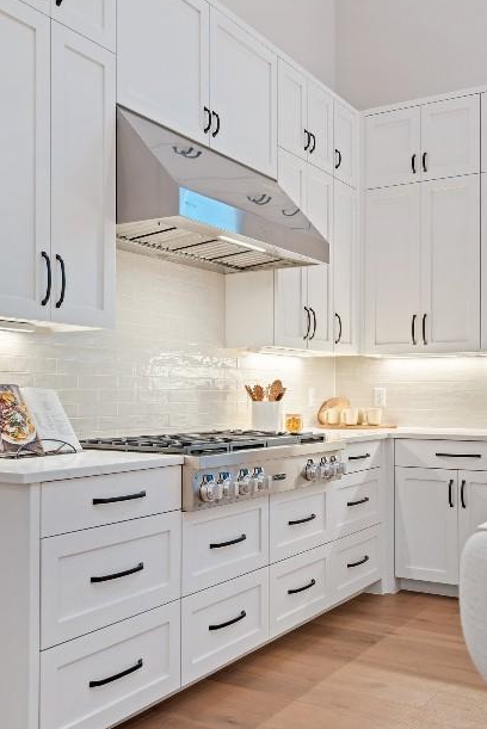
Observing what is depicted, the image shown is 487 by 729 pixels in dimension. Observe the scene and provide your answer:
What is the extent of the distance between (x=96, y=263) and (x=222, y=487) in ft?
3.17

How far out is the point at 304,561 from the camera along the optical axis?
3.59 metres

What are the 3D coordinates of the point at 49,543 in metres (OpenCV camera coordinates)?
(-0.56, 0.52, 2.25)

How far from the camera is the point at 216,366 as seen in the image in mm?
4184

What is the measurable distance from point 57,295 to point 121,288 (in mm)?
786

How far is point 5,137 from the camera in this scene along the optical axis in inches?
102

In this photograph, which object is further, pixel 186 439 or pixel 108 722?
pixel 186 439

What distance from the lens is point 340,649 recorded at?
3.45m

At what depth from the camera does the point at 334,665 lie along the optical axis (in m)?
3.24

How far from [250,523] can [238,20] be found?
2369mm

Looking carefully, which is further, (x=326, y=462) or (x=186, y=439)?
(x=326, y=462)

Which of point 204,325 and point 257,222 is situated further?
point 204,325

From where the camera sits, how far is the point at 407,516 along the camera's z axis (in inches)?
176

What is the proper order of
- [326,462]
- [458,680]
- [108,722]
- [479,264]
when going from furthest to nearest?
[479,264] > [326,462] > [458,680] > [108,722]

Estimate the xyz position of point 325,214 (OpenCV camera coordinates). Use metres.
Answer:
(0.48, -0.88, 4.59)

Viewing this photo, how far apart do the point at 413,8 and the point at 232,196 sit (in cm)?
288

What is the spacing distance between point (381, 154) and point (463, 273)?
3.14 feet

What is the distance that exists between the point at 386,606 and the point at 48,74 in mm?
3085

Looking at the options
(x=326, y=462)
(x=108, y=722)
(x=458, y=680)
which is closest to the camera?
(x=108, y=722)

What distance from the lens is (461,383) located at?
4927 millimetres

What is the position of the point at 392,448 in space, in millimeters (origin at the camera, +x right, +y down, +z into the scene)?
(865, 487, 4518)

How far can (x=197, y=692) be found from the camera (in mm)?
2945

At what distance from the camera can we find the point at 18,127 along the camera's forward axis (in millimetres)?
2651
